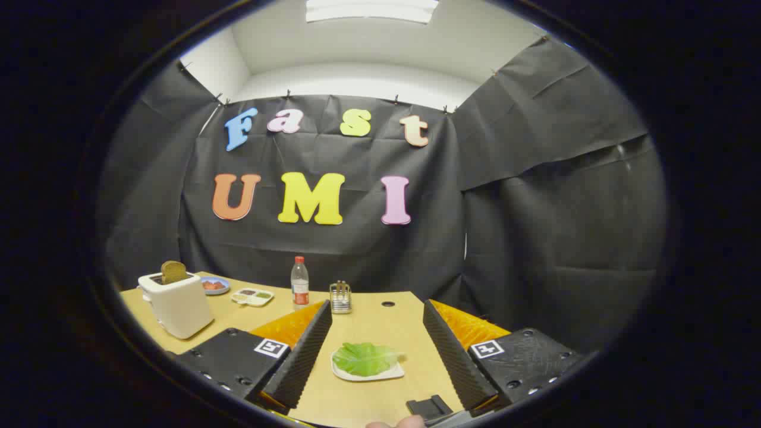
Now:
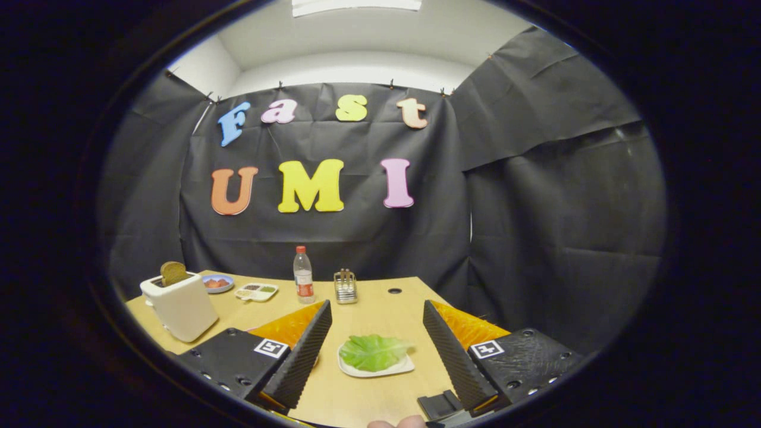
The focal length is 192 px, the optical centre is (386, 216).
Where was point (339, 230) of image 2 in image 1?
[337, 244]
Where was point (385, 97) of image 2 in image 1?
[389, 113]
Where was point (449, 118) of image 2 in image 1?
[450, 137]
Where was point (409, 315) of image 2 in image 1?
[400, 327]
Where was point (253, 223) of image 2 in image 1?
[252, 230]
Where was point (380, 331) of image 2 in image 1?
[372, 340]
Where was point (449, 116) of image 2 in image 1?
[450, 135]
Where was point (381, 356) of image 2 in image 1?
[373, 362]
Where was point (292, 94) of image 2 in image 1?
[299, 104]
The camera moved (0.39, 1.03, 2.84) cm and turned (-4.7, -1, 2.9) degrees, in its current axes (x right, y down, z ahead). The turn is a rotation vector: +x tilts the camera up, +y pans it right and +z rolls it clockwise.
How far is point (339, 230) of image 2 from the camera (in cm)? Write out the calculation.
In image 1: (337, 244)
Lens distortion: small
Corrected for the turn = (337, 244) rotated by (4.7, 1, -2.9) degrees = (342, 230)
Disparity in x = 342 − 339 = 3 px, too small to triangulate
Depth ≈ 97.6 cm
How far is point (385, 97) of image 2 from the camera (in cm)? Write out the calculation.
In image 1: (389, 113)
Lens distortion: too large to triangulate
Depth ≈ 104.6 cm
